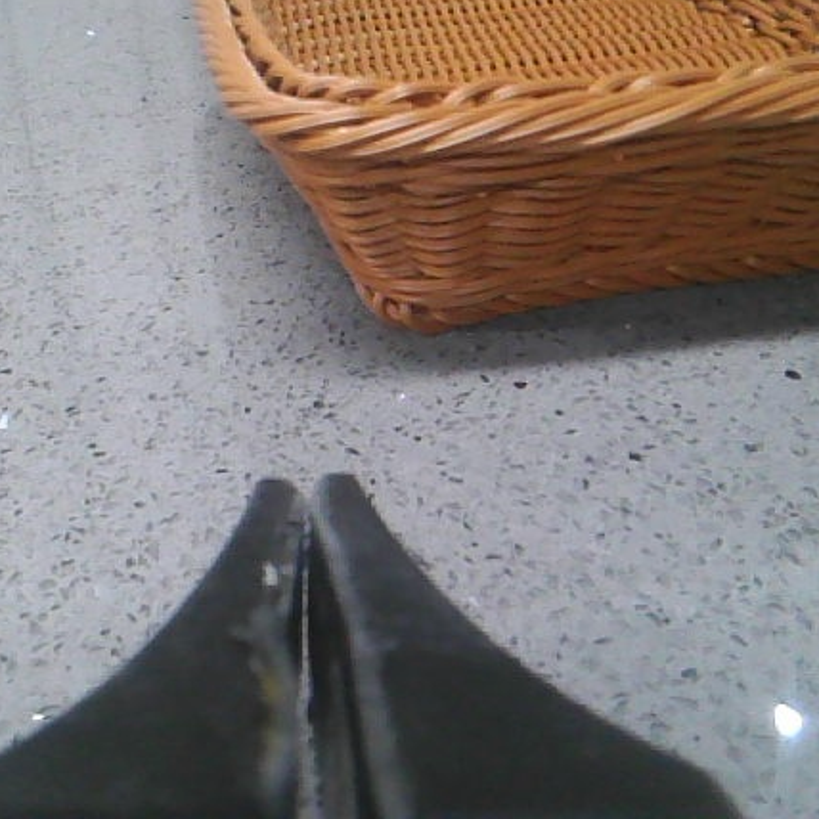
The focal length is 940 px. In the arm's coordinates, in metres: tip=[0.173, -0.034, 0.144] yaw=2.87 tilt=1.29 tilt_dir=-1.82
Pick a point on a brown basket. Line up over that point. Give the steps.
Brown basket: at (525, 102)
Where the gripper would land: (298, 760)
Offset right in the picture ≈ 0.040 m
Offset up in the picture ≈ 0.083 m
Picture right, in the arm's axes = (cos(yaw), sin(yaw)) = (cos(2.87), sin(2.87)) = (-0.963, 0.268)
Picture up, in the arm's axes = (-sin(yaw), cos(yaw)) = (-0.268, -0.963)
Move = offset right * picture right + offset up * picture up = 0.040 * (-0.963, 0.268) + 0.083 * (-0.268, -0.963) = (-0.061, -0.069) m
Goal = tip + move = (0.173, -0.034) + (-0.061, -0.069) = (0.112, -0.103) m
Length of the move = sqrt((-0.061)^2 + (-0.069)^2) = 0.092 m
Lined up before the move (within 0.02 m)? 0.092 >= 0.02, so no
